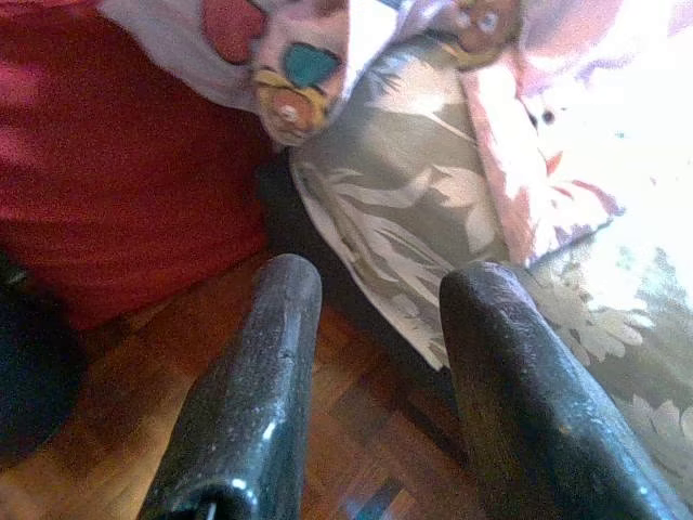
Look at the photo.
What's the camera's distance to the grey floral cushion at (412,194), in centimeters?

About 35.0 cm.

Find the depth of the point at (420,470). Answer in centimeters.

About 59.7 cm.

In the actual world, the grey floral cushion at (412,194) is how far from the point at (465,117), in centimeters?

About 7.0 cm.

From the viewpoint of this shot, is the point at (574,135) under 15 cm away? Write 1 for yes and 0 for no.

0

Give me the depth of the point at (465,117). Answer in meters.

About 0.326 m.

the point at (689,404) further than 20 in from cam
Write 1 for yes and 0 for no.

0

